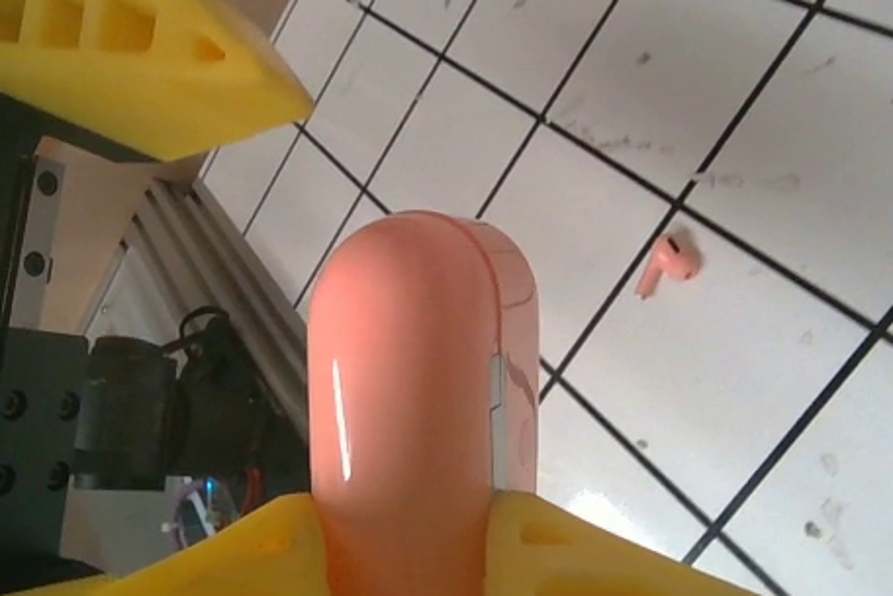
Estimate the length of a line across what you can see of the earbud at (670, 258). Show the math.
Physical span ≈ 2.7 cm
Opposite edges: (640, 274), (696, 246)
Span in pixels = sqrt((696 - 640)^2 + (274 - 246)^2) = 63 px
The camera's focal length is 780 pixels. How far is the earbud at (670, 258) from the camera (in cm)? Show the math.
Distance = focal length * physical span / span in pixels = 780 * 2.7 / 63 = 33.4 cm
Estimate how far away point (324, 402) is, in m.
0.09
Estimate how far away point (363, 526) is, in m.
0.08
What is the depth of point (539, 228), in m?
0.41
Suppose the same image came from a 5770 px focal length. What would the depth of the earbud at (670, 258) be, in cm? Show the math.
Distance = focal length * physical span / span in pixels = 5770 * 2.7 / 63 = 247.3 cm
